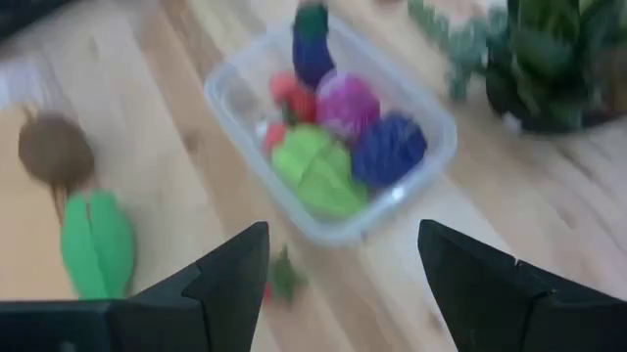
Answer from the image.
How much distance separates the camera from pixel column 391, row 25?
30.8 centimetres

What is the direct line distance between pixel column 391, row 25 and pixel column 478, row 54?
12.0 centimetres

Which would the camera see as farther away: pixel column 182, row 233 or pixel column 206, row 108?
pixel column 206, row 108

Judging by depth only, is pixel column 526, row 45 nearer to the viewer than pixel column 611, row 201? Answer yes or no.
yes

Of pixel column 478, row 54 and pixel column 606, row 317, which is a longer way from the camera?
pixel column 478, row 54

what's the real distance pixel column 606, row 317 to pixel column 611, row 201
24.3 centimetres

